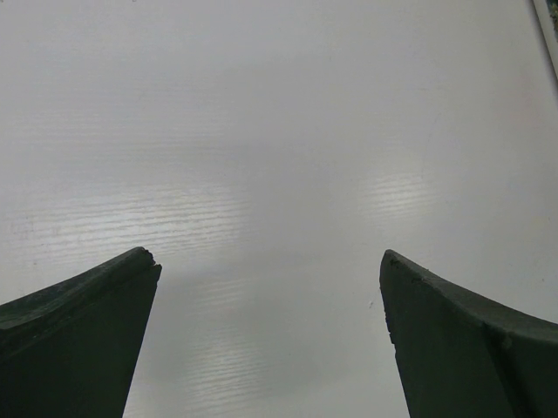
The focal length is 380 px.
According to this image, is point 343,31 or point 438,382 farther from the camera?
point 343,31

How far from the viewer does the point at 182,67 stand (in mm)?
299

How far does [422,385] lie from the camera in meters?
0.103

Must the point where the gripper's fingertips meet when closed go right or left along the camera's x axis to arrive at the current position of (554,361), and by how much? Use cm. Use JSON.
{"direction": "right", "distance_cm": 4.5}

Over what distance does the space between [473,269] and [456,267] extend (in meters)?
0.019

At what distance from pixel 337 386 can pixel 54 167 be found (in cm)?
26.9

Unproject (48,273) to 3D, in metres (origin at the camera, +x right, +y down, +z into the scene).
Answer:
(-0.158, 0.044, 0.256)

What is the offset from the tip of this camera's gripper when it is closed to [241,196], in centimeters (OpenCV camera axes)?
(-2.4, -2.8, 14.9)

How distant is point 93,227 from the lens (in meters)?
0.267

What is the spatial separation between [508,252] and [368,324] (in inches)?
6.36

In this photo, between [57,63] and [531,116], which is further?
[531,116]

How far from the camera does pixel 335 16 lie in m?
0.342

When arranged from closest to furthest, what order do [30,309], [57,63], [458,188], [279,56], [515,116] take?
[30,309] → [57,63] → [279,56] → [458,188] → [515,116]

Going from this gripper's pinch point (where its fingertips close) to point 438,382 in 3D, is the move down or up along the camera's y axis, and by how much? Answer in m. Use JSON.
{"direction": "down", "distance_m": 0.025}

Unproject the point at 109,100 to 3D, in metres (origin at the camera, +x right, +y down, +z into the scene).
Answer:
(-0.127, -0.081, 0.282)

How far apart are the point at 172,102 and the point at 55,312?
0.237 m

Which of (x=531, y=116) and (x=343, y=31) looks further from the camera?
(x=531, y=116)

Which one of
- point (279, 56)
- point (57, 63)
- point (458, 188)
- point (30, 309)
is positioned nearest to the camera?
point (30, 309)

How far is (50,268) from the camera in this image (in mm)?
256

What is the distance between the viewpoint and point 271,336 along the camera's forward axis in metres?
0.289

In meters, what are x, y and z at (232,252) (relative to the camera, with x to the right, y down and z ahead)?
(-0.036, 0.033, 0.290)

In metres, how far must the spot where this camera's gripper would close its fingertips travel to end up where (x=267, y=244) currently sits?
0.149

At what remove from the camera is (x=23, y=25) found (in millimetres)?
272

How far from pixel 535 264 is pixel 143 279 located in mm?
376

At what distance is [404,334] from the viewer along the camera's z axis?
0.385 ft

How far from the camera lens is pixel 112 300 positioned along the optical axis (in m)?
0.111

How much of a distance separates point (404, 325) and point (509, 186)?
1.040ft
